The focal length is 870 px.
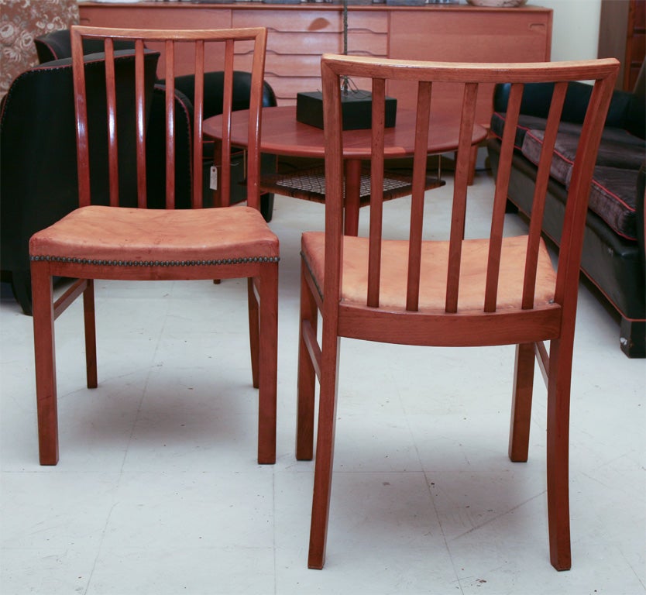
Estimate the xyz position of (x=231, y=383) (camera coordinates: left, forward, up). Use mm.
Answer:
(243, 2318, -228)

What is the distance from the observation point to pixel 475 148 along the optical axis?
4.21 m

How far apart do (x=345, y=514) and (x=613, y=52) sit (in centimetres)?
398

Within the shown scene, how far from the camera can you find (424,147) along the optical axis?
4.42 feet

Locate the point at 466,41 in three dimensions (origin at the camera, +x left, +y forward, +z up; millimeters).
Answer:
(-782, 4730, 1394)

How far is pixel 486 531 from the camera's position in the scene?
1.69m

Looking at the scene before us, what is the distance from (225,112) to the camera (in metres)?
2.11

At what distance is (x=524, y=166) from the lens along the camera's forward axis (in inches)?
141

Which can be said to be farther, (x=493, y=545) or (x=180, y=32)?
(x=180, y=32)

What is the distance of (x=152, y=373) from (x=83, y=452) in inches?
17.4

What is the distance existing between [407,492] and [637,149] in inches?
80.5

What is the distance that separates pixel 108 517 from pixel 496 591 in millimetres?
754

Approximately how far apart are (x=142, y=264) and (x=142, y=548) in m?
0.56

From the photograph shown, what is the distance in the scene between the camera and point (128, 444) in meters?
1.99

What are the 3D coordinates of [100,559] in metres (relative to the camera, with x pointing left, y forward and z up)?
(0.40, 1.58, -0.48)

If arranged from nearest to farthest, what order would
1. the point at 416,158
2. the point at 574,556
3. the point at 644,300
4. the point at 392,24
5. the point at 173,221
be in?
the point at 416,158 < the point at 574,556 < the point at 173,221 < the point at 644,300 < the point at 392,24

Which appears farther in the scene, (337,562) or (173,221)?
(173,221)

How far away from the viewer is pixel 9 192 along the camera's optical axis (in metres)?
2.59

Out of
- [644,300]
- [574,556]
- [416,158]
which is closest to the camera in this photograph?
[416,158]

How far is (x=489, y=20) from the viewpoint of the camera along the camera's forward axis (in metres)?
4.71

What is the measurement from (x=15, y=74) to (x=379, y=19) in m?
1.94

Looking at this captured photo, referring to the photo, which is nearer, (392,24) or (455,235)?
(455,235)

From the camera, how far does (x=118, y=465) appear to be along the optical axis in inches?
74.8
